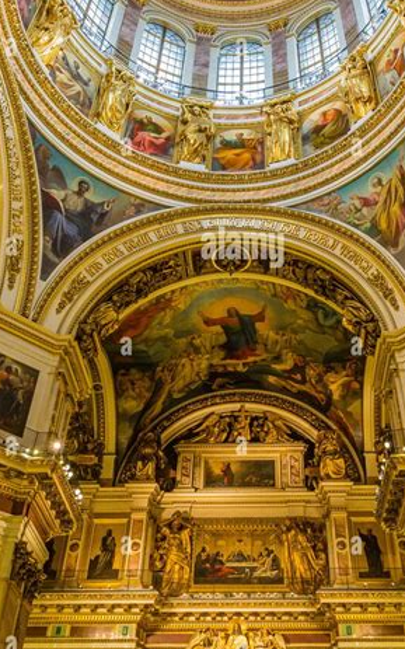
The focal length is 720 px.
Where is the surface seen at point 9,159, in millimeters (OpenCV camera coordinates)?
(-4133, -3552, 15583)

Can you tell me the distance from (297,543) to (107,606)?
502cm

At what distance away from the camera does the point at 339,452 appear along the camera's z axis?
66.5 feet

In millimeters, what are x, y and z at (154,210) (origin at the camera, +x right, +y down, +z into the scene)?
(-1167, -2803, 17788)

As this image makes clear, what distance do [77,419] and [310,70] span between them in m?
11.9

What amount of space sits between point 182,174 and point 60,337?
5.75 m

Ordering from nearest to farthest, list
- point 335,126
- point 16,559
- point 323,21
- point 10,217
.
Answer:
point 16,559
point 10,217
point 335,126
point 323,21

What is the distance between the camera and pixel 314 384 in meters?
20.5

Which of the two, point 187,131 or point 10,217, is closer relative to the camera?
point 10,217

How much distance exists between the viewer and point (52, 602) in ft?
57.9

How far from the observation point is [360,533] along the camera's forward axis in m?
18.8

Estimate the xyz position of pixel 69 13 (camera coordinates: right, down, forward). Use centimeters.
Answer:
(-332, -777, 1787)

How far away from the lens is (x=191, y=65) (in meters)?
22.1

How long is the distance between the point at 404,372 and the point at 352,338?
4601mm

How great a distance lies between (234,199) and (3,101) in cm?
594

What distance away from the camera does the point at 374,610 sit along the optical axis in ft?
55.7

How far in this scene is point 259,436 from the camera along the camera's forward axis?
21.3 meters

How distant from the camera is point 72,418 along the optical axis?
741 inches

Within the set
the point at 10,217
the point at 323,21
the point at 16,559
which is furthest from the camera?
the point at 323,21

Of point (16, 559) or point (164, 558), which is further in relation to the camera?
point (164, 558)

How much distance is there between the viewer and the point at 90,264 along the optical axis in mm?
16803

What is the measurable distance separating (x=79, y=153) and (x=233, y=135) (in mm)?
4729

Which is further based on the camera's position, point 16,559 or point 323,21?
point 323,21
